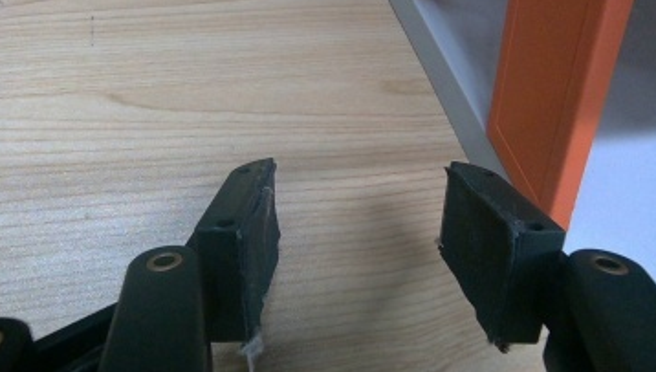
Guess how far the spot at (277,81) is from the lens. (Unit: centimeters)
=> The camera is 13.6 cm from the spot at (277,81).
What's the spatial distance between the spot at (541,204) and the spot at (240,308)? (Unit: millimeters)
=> About 84 mm.
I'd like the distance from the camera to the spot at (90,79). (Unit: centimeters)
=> Looks like 12.3 cm.
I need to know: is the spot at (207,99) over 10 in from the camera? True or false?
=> False.
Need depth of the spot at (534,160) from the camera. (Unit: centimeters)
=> The depth is 10.8 cm.
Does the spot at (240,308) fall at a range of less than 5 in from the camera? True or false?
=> True.
